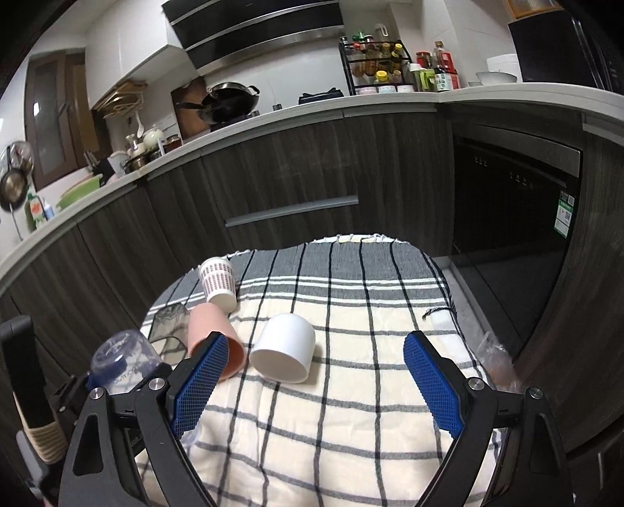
The depth gap between the pink cup at (208, 319) and the farther spot at pixel (419, 167) is 53 centimetres.
The camera's distance to the spot at pixel (302, 355) comes out to 24 centimetres.
Measured from the camera, the farther of the dishwasher at (511, 218) and the white cup at (284, 349) is the dishwasher.
